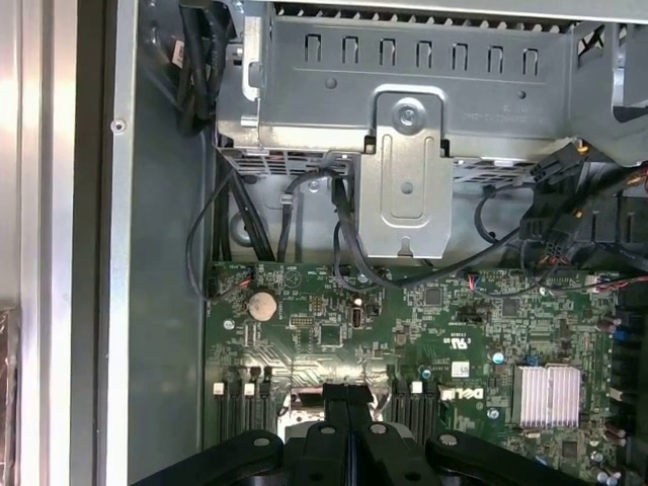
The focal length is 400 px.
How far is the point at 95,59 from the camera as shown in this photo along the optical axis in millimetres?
131

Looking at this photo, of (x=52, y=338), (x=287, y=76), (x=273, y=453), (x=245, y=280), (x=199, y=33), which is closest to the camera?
(x=273, y=453)

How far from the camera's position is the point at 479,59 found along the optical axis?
0.680 ft

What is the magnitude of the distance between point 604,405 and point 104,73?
38.1 cm

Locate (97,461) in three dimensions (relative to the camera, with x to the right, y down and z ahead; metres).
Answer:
(-0.077, 0.072, 0.134)

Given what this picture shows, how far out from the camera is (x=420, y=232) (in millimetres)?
208

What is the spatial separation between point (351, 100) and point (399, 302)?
0.494ft

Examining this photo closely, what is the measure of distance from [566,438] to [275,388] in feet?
0.739

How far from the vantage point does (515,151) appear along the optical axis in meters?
0.213

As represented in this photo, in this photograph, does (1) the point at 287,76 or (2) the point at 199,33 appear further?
(1) the point at 287,76

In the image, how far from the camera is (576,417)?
295mm

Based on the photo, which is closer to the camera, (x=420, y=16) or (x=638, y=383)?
(x=420, y=16)

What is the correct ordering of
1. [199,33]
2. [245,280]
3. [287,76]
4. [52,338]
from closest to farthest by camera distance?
[199,33]
[287,76]
[245,280]
[52,338]

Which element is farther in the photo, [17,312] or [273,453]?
[17,312]

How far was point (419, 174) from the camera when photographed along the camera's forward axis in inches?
8.17

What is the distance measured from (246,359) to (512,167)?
0.712ft

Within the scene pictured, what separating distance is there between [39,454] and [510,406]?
0.363 meters

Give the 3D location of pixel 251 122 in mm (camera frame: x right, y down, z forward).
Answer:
(-36, -63, 199)

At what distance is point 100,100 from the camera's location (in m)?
0.131

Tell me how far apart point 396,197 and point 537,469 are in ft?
0.457

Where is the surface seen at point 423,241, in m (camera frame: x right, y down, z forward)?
(0.052, -0.003, 0.208)

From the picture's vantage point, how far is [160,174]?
0.187 meters

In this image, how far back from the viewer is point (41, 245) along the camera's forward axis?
0.302m
